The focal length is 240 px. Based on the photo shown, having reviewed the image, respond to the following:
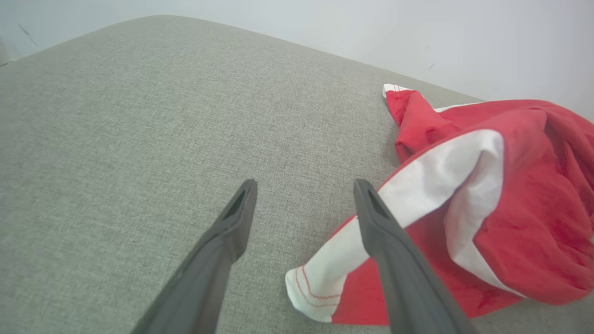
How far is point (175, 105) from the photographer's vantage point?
209 mm

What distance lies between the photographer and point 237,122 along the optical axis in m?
0.208

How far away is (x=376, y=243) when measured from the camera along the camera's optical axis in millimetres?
78

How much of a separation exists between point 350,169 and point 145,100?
0.185 metres

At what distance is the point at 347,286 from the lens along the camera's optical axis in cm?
13.6

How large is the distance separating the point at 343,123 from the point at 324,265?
15.4 centimetres

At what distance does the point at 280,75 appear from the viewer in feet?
0.931

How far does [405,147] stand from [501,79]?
0.569m

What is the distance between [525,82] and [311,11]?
21.56 inches

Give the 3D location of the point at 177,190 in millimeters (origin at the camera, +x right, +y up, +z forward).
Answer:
(-79, -16, 158)

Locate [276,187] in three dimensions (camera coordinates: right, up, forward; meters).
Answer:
(-0.015, -0.015, 0.173)

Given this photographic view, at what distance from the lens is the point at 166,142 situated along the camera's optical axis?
0.181 meters

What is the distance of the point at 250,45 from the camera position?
1.110 ft

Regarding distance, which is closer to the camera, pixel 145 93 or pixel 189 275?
pixel 189 275

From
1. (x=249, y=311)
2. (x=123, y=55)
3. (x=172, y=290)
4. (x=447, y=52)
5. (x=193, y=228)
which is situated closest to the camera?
(x=172, y=290)

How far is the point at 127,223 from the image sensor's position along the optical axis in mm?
140

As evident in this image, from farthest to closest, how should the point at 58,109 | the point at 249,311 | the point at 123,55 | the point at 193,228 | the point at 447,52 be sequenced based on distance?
the point at 447,52 > the point at 123,55 > the point at 58,109 > the point at 193,228 > the point at 249,311

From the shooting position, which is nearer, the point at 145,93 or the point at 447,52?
the point at 145,93

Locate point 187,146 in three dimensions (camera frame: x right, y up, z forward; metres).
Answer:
(-0.082, 0.016, 0.182)

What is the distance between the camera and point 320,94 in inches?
10.59

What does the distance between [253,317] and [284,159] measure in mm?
111

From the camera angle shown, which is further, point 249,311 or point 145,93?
point 145,93
